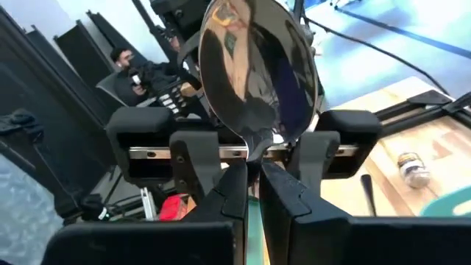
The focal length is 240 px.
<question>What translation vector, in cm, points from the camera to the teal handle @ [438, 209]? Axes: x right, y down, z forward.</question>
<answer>(24.8, 9.6, 28.7)</answer>
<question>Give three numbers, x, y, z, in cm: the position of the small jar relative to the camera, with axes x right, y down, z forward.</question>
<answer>(31.7, 7.4, 41.6)</answer>
